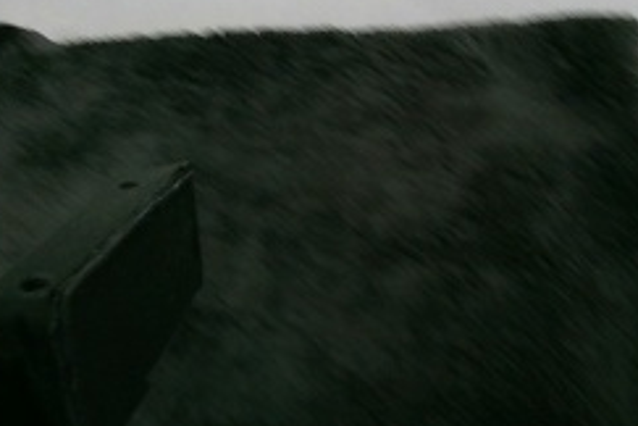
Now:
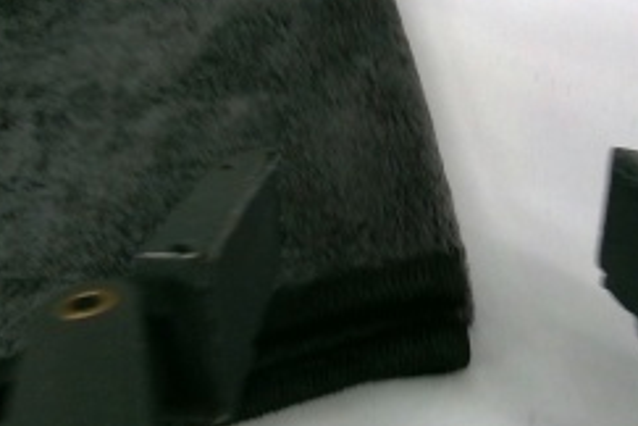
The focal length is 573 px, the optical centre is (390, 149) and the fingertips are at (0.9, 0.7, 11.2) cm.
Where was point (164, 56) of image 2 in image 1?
[415, 195]
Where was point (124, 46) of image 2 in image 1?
[367, 168]
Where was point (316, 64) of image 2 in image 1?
[589, 250]
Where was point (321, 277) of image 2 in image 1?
out of view
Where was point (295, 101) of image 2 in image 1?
[568, 295]
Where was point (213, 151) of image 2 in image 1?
[479, 340]
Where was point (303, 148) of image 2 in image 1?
[578, 360]
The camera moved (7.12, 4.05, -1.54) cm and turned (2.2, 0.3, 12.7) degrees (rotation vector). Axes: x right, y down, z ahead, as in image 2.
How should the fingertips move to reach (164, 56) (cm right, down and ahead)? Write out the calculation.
Match in image 1: (415, 195)
Lens distortion: small
Corrected for the turn = (415, 195) rotated by (-2.2, -0.3, -12.7) degrees = (424, 211)
Parallax in x = 424 − 164 = 260 px
Pixels from centre = 424 − 390 = 34 px
Depth = (focal length × move right − pixels from centre × move ahead) ÷ parallax = (573 × 7.12 − 34 × (-1.54)) ÷ 260 = (4079.76 − (-52.36)) ÷ 260 = 4132.12 ÷ 260 = 15.9 cm
Right of the camera = (x − centre x) × depth ÷ focal length = (164 − 390) × 15.9 ÷ 573 = -6.3 cm
Down from the camera = (y − centre y) × depth ÷ focal length = (56 − 149) × 15.9 ÷ 573 = -2.6 cm
Offset = (right, down, depth) − fingertips = (-6.3, -2.6, 15.9) − (0.9, 0.7, 11.2) = (-7.2, -3.3, 4.7) cm
Would the fingertips close on that exact spot? no
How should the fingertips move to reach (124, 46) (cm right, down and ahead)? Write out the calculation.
Match in image 1: (367, 168)
Lens distortion: small
Corrected for the turn = (367, 168) rotated by (-2.2, -0.3, -12.7) degrees = (371, 195)
Parallax in x = 371 − 124 = 247 px
Pixels from centre = 371 − 390 = -19 px
Depth = (focal length × move right − pixels from centre × move ahead) ÷ parallax = (573 × 7.12 − (-19) × (-1.54)) ÷ 247 = (4079.76 − 29.26) ÷ 247 = 4050.5 ÷ 247 = 16.4 cm
Right of the camera = (x − centre x) × depth ÷ focal length = (124 − 390) × 16.4 ÷ 573 = -7.6 cm
Down from the camera = (y − centre y) × depth ÷ focal length = (46 − 149) × 16.4 ÷ 573 = -2.9 cm
Offset = (right, down, depth) − fingertips = (-7.6, -2.9, 16.4) − (0.9, 0.7, 11.2) = (-8.5, -3.6, 5.2) cm
Would the fingertips close on that exact spot? no
